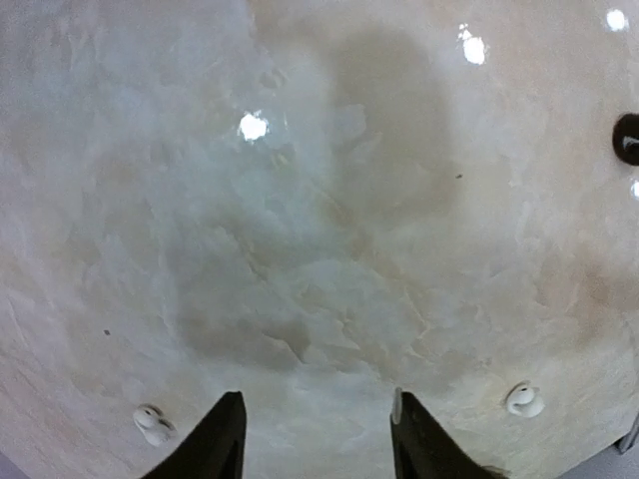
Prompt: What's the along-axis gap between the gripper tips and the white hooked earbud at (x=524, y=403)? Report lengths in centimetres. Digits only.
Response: 5.4

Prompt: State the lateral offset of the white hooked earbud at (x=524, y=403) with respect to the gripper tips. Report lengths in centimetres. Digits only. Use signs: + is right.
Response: 13.9

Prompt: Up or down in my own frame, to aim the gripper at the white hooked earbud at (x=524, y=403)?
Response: down

